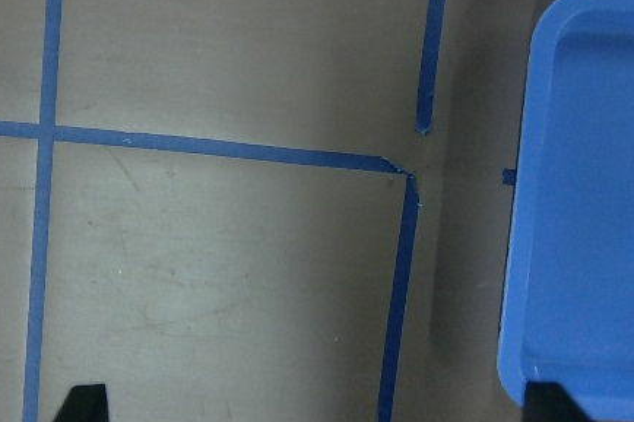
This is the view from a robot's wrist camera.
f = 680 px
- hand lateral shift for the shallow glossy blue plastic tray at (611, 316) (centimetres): right 22
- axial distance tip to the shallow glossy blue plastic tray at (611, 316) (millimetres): 278
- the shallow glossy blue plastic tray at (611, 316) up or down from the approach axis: down
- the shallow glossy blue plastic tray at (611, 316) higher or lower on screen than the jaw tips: higher
